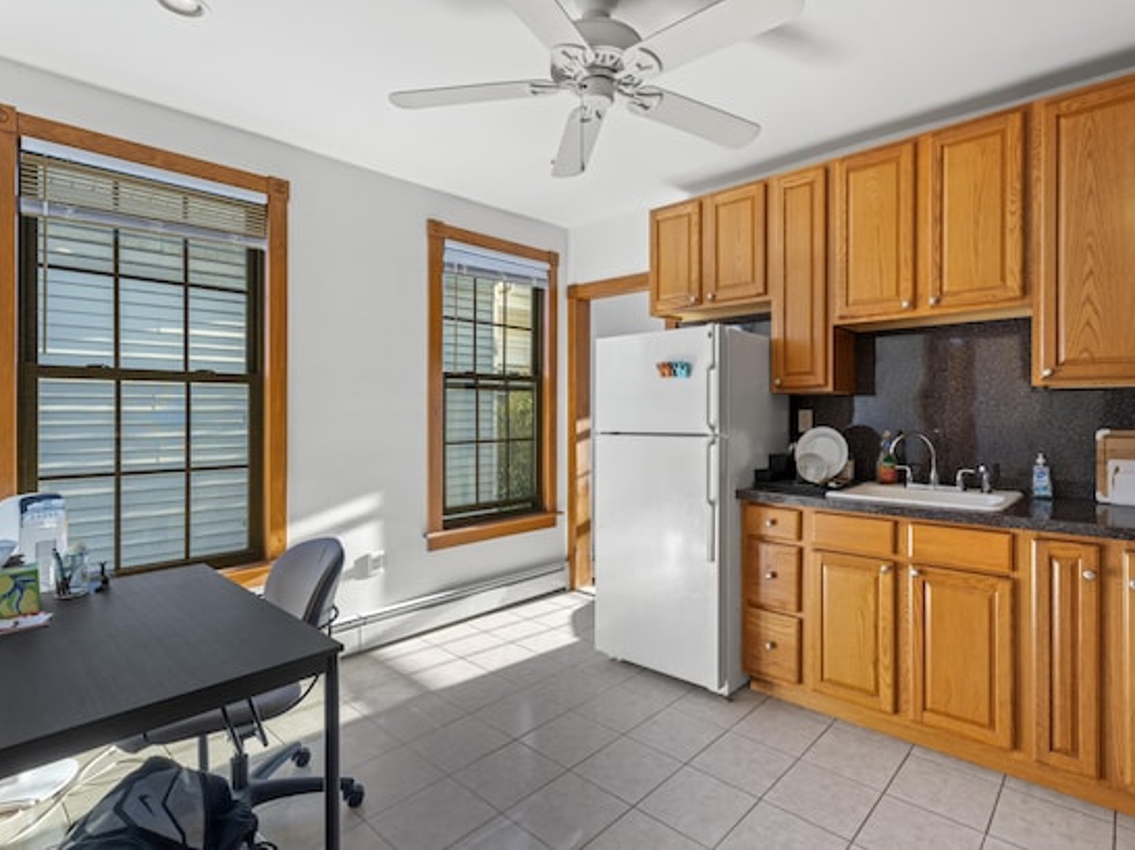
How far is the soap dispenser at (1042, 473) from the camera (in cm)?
257.0
